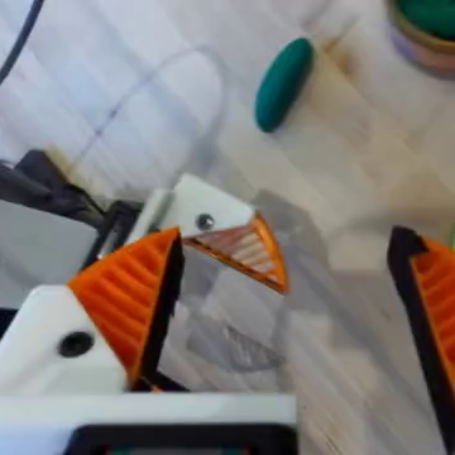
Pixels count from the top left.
the dark green vegetable @ <288, 71> - width - 35 millimetres
